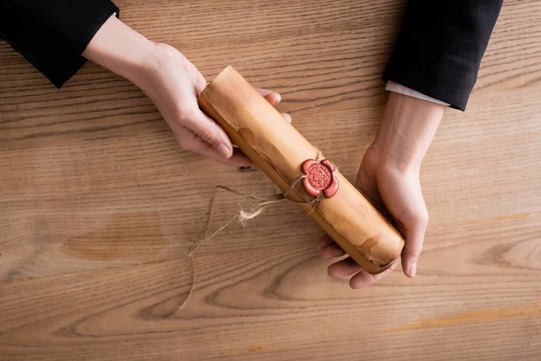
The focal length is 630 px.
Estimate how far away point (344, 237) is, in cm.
56.1
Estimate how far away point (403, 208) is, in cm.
60.1
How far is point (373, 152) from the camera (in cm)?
63.1
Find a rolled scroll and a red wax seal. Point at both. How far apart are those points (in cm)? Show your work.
Rolled scroll: at (299, 163), depth ≈ 54.8 cm
Red wax seal: at (319, 178), depth ≈ 54.9 cm
Gap across the image ≈ 2.1 cm
Depth gap = 54.9 - 54.8 = 0.1 cm
Total distance = sqrt(gap across the image^2 + depth gap^2) = sqrt(2.1^2 + 0.1^2) = 2.1 cm
